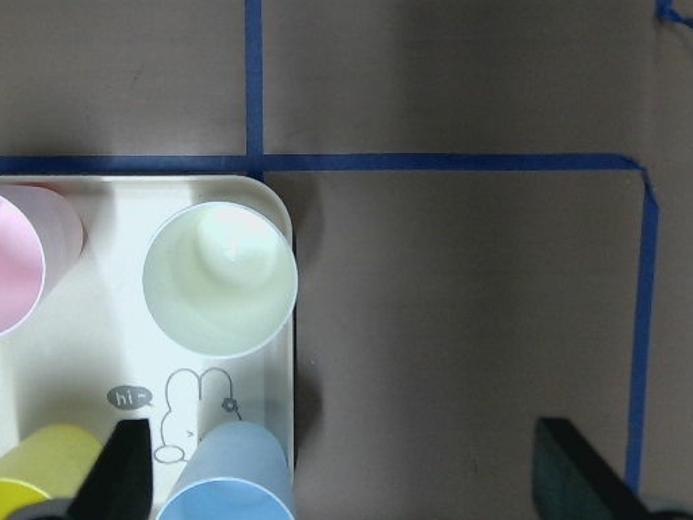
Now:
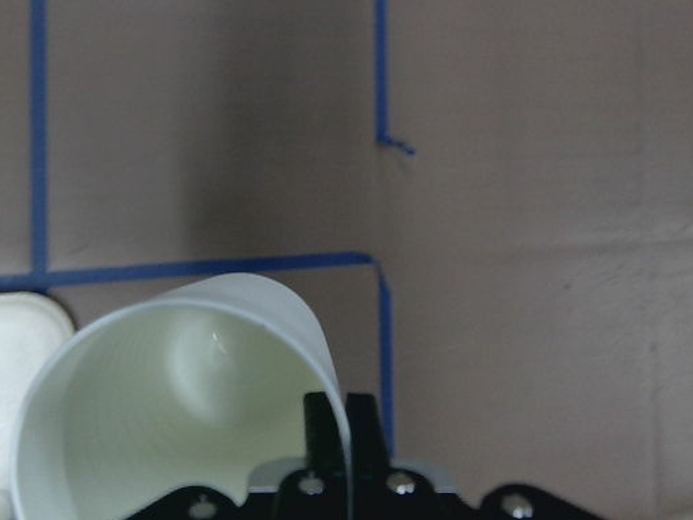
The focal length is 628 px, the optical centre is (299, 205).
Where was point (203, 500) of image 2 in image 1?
on the gripper
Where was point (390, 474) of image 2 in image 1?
on the gripper
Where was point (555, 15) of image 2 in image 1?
out of view
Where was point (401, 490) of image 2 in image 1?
on the gripper
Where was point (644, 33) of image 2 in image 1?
out of view
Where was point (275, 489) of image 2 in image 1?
on the gripper
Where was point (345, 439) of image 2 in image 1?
on the gripper
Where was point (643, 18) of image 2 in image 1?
out of view
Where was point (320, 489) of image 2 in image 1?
on the gripper
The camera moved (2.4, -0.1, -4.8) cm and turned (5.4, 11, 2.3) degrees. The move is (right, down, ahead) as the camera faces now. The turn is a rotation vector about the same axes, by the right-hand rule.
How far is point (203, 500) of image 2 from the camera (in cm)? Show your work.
Same point in image 1: it moves with the camera, so can't triangulate
Depth ≈ 10.6 cm
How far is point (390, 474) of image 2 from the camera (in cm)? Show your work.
Same point in image 1: it moves with the camera, so can't triangulate
Depth ≈ 11.6 cm
